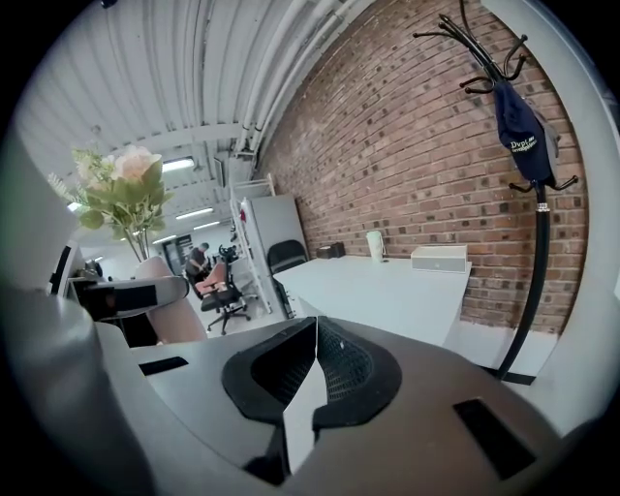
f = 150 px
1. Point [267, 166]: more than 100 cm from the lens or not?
Yes
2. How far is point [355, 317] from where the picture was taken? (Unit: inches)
Roughly 18 in
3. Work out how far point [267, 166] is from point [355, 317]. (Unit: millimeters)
Roughly 2550 mm
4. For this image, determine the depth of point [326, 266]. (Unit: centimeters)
Roughly 112 cm
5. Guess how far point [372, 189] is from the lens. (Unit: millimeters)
Roughly 879 mm
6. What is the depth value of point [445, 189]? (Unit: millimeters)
Roughly 532 mm
